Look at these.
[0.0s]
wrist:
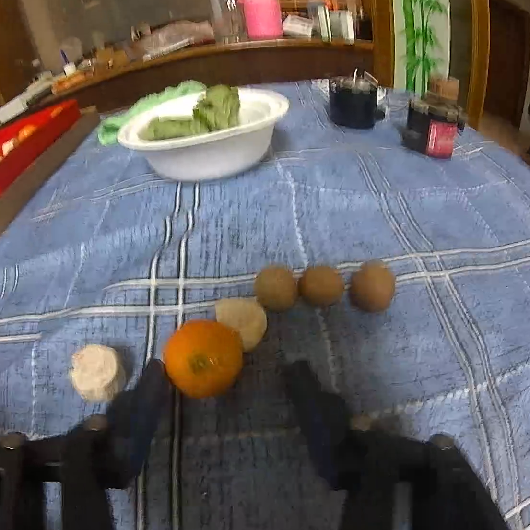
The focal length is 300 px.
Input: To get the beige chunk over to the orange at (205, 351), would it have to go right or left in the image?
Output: right
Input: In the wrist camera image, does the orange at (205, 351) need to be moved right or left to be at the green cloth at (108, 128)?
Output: left
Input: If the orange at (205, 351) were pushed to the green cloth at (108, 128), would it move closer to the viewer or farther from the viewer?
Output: farther
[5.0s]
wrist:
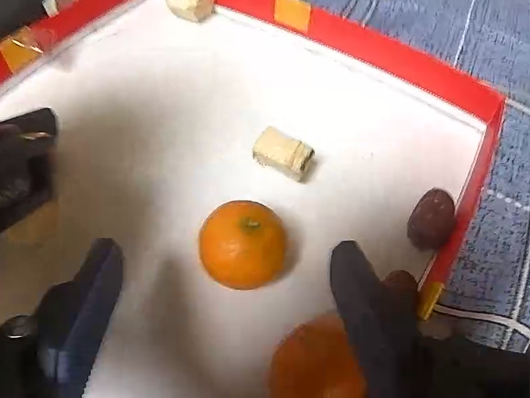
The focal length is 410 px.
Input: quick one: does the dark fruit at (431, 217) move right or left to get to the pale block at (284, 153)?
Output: left
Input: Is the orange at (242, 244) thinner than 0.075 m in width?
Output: yes
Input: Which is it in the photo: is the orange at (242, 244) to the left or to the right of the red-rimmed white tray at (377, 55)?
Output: left
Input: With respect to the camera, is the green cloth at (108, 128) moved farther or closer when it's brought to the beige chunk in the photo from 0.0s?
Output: closer
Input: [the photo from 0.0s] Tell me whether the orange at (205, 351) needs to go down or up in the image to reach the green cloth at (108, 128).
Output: up
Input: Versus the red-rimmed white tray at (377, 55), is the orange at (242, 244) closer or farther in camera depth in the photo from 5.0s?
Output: closer
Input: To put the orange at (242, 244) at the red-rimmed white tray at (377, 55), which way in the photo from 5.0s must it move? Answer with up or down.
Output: up
